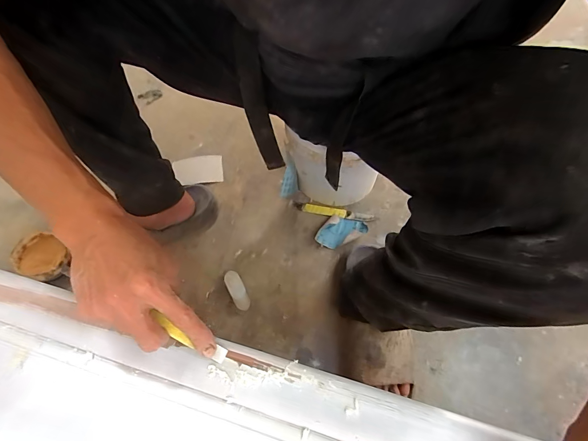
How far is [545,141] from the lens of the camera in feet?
0.52

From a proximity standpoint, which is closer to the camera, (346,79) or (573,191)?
(573,191)

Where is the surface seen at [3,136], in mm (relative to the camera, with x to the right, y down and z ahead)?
(-238, -69, 279)

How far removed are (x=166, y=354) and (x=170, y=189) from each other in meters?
0.33

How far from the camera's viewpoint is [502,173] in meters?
0.18

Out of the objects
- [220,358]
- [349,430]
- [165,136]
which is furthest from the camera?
[165,136]

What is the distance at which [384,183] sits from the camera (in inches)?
28.08

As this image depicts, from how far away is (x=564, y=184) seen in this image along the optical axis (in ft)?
0.48

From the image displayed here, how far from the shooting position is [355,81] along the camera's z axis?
35.9 cm

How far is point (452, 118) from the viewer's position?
0.23 metres

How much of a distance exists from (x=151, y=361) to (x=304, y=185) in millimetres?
424

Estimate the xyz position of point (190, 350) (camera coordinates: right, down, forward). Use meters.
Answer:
(-0.101, 0.126, 0.336)

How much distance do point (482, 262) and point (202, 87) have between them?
0.40m

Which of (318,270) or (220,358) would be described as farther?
(318,270)

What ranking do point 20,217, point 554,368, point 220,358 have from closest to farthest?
point 220,358 → point 554,368 → point 20,217

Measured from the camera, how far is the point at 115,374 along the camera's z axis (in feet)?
1.09

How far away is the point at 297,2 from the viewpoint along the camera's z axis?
9.89 inches

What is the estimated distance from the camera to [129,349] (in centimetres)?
34.1

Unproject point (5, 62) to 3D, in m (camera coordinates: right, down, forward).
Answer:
(-0.242, -0.132, 0.285)

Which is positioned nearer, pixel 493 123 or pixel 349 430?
pixel 493 123

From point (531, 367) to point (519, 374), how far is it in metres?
0.02

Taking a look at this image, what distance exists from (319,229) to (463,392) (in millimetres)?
342

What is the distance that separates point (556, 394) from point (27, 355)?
681 millimetres
